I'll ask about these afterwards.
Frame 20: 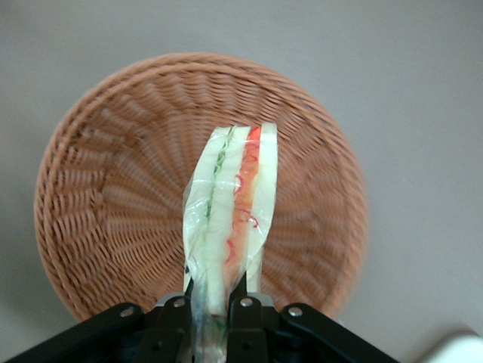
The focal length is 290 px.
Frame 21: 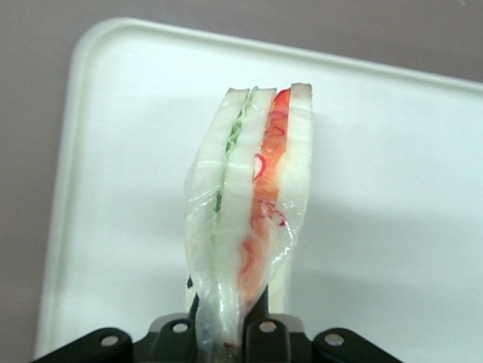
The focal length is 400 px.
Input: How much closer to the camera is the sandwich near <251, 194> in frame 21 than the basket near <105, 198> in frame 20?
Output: 14.9 centimetres
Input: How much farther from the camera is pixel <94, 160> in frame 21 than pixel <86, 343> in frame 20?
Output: 17.5 centimetres
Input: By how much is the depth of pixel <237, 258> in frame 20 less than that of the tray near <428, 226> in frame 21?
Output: 12.8 centimetres
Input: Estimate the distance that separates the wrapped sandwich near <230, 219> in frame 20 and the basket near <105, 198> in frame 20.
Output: Roughly 19.7 centimetres
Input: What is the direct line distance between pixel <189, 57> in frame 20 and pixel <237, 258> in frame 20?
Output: Roughly 16.7 centimetres
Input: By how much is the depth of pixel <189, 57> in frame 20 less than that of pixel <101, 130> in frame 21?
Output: 3.5 centimetres
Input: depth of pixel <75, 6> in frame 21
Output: Roughly 26.0 centimetres
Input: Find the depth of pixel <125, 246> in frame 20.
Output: Roughly 30.1 centimetres
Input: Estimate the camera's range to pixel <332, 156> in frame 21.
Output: Roughly 26.6 centimetres
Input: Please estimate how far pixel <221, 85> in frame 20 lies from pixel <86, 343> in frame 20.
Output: Roughly 21.0 centimetres
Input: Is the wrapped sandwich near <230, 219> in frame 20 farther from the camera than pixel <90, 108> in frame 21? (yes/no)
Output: No
